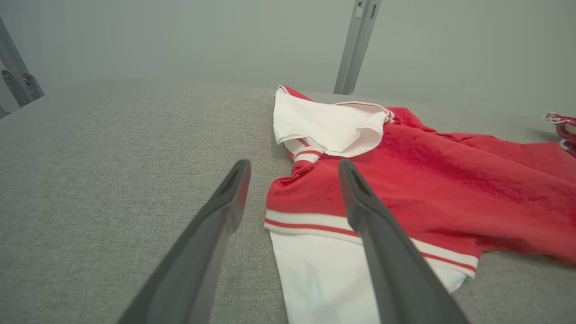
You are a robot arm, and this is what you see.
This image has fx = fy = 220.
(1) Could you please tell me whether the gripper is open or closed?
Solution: The gripper is open.
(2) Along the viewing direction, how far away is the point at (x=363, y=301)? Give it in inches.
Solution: Roughly 5.4 inches.
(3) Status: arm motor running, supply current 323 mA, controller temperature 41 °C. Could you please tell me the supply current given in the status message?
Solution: The supply current is 323 mA.
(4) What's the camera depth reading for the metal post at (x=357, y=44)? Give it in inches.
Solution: Depth: 24.8 inches.
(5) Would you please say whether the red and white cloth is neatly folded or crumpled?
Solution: Crumpled, not neatly folded
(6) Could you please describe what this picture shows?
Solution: Two dark gripper fingers reach over a grey surface where a red and white striped-trim garment or cloth lies loosely, with metal posts and a pale wall behind it.
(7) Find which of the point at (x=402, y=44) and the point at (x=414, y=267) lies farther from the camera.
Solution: That would be the point at (x=402, y=44).
